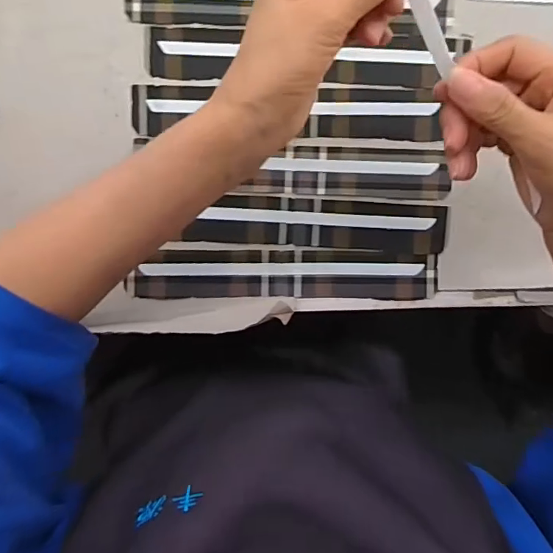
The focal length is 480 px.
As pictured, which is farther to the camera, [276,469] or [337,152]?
[337,152]

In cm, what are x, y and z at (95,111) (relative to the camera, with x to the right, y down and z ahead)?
(-14.6, -13.3, 38.7)

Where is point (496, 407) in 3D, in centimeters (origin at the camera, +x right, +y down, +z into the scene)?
(43.8, 26.1, 95.2)

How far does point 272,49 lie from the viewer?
231 millimetres

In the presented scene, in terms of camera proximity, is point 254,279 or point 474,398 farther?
point 474,398

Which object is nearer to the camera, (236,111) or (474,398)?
(236,111)

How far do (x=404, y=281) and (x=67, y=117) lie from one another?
309 millimetres

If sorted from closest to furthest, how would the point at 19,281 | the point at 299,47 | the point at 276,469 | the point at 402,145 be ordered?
the point at 299,47
the point at 19,281
the point at 276,469
the point at 402,145

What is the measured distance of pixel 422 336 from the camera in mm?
1013

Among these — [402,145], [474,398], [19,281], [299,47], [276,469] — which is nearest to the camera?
[299,47]

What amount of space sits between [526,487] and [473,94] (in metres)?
0.31

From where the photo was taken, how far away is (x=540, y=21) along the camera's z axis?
0.38 metres

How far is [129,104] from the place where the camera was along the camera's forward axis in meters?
0.39

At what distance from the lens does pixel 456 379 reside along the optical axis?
0.99 meters

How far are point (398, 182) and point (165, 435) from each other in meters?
0.27

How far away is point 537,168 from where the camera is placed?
0.26 meters

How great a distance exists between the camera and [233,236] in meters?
0.41

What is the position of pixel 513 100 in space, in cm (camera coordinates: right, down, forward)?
(12.5, -9.3, 25.2)

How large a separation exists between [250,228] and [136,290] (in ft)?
0.36

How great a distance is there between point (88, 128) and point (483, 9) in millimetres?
332

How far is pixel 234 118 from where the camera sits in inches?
9.62

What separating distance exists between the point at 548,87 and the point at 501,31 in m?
0.16

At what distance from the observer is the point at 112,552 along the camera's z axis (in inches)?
9.80
